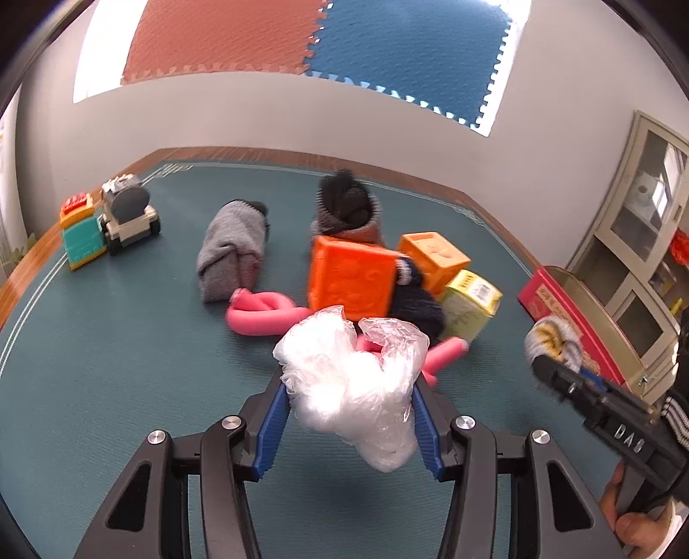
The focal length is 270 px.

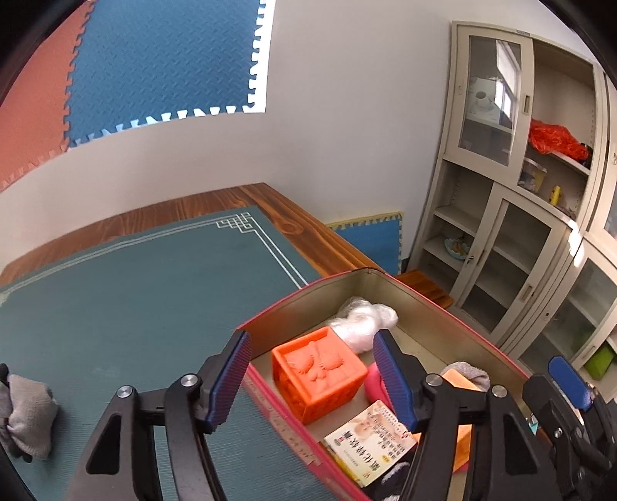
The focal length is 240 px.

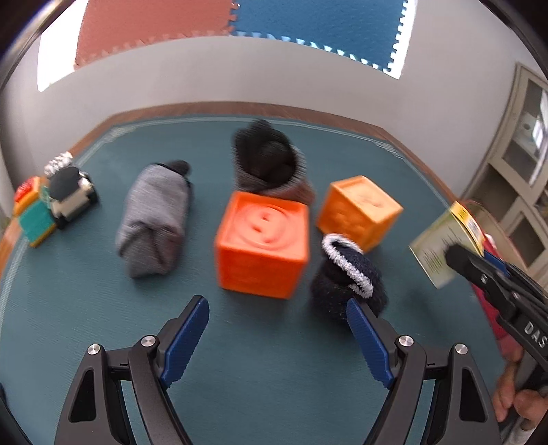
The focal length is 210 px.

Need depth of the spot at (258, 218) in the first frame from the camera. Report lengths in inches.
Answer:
8.9
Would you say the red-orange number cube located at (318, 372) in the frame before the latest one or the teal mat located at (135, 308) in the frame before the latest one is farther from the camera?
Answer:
teal mat
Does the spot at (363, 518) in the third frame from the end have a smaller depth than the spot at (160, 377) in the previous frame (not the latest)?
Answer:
yep
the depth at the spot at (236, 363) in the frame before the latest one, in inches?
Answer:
3.6
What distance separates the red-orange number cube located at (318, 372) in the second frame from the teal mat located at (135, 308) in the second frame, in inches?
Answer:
9.9
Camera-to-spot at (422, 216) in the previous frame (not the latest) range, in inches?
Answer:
49.3
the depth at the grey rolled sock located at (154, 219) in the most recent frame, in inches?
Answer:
5.0
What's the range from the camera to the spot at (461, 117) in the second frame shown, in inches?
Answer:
32.5
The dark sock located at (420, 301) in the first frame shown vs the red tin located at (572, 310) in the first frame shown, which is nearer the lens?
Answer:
dark sock
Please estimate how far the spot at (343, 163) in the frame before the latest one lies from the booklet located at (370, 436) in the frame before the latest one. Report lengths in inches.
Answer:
33.1
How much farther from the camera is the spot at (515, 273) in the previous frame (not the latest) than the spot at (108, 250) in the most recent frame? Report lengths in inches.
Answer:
36.0
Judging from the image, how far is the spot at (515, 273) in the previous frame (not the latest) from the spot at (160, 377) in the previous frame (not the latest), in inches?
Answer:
65.6
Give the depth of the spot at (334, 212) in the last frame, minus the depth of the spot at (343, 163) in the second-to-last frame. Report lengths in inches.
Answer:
-23.9
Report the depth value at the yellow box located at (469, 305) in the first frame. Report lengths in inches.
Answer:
7.7
